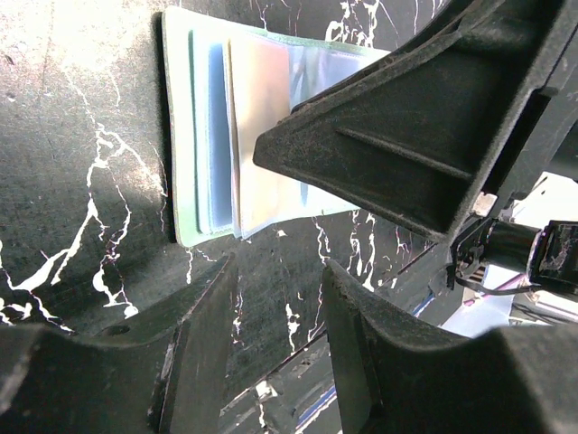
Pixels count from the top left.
Can you tell how far the point at (368,191) is from the camera in centimeters? -> 13.4
the point at (152,92) or the point at (277,297) nearer to camera -> point at (152,92)
What's the z-distance of the point at (385,306) from the camera in centimeters? -> 9.1
If I'm looking through this camera, how far away is the point at (493,155) in centimeters? -> 10.7
distance camera the point at (465,48)
Measure in centimeters. -> 10.6
What is the distance between the camera and the point at (349,386) in centimeters? -> 8.5
So how far is the point at (385,306) from the point at (368,191) in centimeters? -> 5.4
